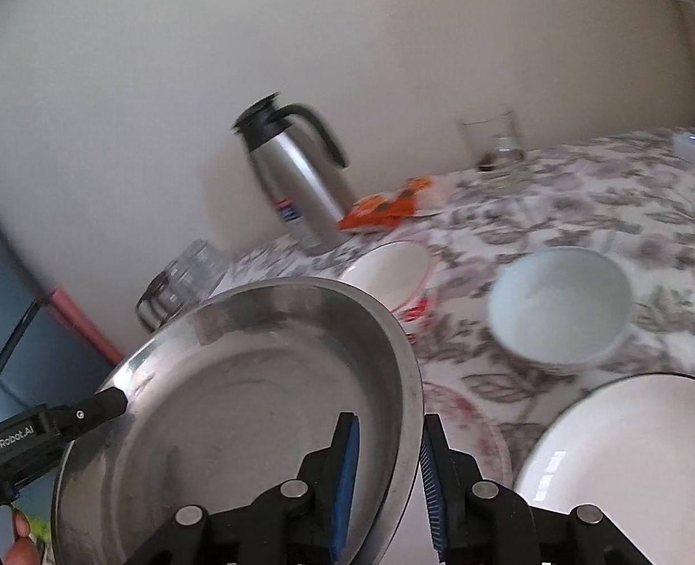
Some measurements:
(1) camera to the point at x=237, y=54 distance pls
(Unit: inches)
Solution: approx. 21.3 in
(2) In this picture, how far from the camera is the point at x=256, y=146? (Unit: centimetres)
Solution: approx. 50.6 cm
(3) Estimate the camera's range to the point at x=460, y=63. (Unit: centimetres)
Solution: approx. 47.1 cm
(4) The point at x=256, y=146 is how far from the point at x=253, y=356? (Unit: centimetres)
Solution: approx. 40.1 cm
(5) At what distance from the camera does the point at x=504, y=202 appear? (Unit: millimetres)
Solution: approx. 420 mm
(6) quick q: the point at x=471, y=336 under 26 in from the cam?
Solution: yes
